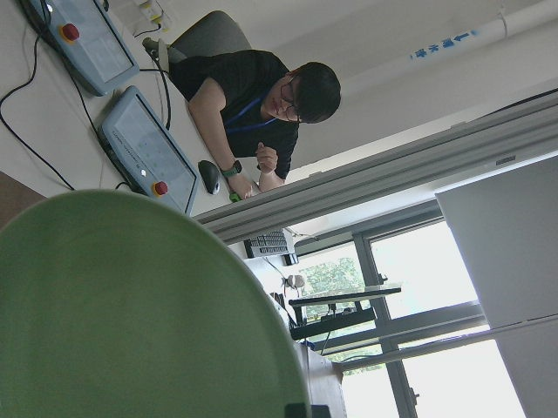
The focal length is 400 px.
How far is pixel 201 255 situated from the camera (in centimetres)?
21.1

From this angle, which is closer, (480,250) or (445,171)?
(445,171)

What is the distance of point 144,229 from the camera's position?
211 mm

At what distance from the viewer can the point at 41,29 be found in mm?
742

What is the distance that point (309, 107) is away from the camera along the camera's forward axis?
130.8 cm

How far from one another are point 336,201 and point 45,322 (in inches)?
15.42

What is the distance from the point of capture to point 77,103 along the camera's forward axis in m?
0.786

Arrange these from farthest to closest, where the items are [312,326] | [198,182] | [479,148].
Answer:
[312,326] → [198,182] → [479,148]

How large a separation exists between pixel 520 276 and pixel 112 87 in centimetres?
265.6

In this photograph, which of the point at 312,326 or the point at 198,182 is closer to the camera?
the point at 198,182

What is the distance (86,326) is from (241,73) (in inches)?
48.27

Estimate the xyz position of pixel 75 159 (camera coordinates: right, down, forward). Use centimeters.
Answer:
(-37.1, -9.3, 73.6)

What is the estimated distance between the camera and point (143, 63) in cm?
108.5

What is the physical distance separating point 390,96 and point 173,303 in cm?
254.6

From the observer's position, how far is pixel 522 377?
7.790ft

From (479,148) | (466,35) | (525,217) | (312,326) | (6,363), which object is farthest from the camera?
(525,217)

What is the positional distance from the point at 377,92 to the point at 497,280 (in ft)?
4.747

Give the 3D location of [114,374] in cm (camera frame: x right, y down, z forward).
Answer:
(-8.1, 8.0, 19.9)

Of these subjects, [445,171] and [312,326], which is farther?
[312,326]

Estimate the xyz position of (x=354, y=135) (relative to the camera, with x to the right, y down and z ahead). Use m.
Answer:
(0.472, -0.473, 2.539)

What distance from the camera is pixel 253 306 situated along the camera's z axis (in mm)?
205

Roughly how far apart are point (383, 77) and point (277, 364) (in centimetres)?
253.7

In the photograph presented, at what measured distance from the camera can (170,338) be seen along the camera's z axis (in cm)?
20.7
